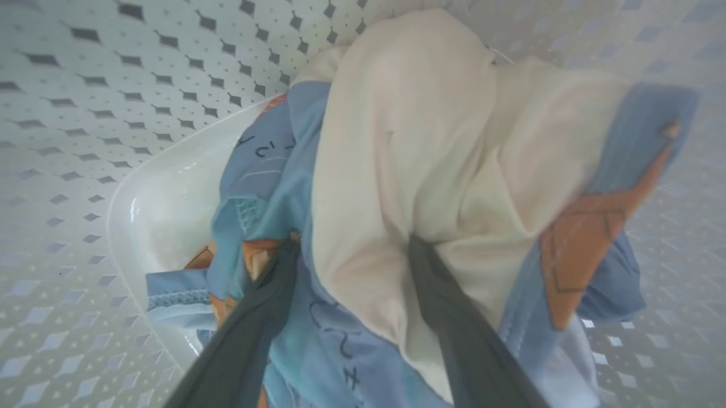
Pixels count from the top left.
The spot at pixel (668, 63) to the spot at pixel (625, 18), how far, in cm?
3.9 cm
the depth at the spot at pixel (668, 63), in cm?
15.3 cm
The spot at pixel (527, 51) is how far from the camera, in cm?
14.4 cm
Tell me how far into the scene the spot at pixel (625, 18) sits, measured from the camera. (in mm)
148 mm
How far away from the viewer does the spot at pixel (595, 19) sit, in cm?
14.6 cm
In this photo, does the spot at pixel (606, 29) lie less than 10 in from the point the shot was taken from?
yes
